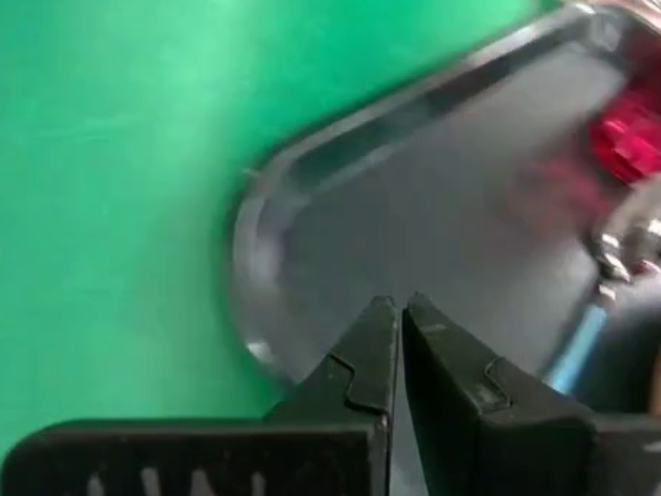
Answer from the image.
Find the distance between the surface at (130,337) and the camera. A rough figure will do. 17 cm
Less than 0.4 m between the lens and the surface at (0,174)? yes
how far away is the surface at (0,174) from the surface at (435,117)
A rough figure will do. 19 cm
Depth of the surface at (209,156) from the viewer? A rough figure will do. 21 cm
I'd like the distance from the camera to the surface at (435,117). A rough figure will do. 24 cm
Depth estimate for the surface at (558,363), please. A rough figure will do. 21 cm
